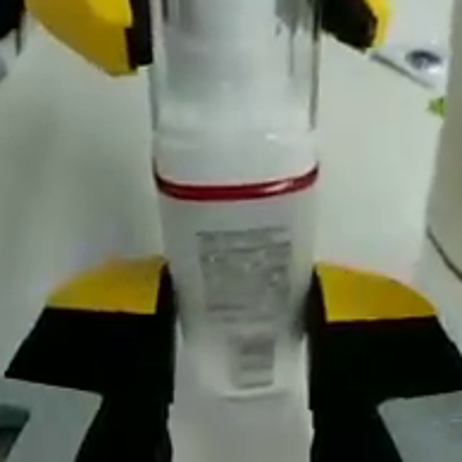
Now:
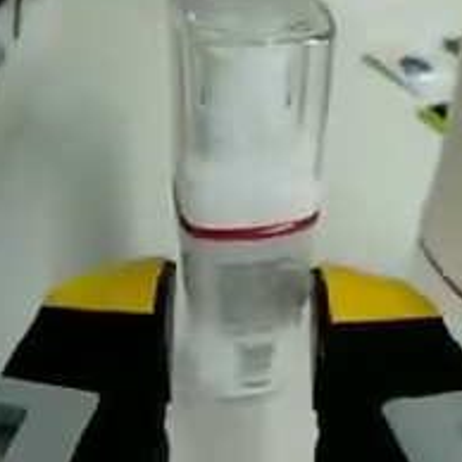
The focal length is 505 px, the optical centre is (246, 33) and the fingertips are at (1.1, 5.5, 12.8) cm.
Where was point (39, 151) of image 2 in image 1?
[36, 161]
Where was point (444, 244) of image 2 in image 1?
[455, 235]
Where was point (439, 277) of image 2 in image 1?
[451, 274]
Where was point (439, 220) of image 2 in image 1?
[446, 208]
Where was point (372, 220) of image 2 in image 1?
[378, 219]
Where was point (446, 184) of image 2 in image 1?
[448, 167]
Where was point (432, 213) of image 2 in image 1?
[437, 202]
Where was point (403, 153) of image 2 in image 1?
[412, 146]
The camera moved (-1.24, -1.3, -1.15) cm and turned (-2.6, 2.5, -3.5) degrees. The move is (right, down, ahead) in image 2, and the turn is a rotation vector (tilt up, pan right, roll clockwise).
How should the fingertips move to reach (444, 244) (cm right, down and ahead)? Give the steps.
Same point in image 1: (455, 235)
Lens distortion: too large to triangulate
Depth: about 13.3 cm
Right of the camera: about 5.9 cm
Down from the camera: about 6.3 cm
Offset = (right, down, depth) - fingertips = (5.9, 6.3, 13.3) - (1.1, 5.5, 12.8) = (4.8, 0.8, 0.5) cm
Would closing now pinch that exact spot? maybe
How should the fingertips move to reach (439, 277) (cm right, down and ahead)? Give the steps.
Same point in image 1: (451, 274)
Lens distortion: too large to triangulate
Depth: about 13.6 cm
Right of the camera: about 6.0 cm
Down from the camera: about 7.6 cm
Offset = (right, down, depth) - fingertips = (6.0, 7.6, 13.6) - (1.1, 5.5, 12.8) = (4.9, 2.1, 0.8) cm
Would closing now pinch that exact spot? no
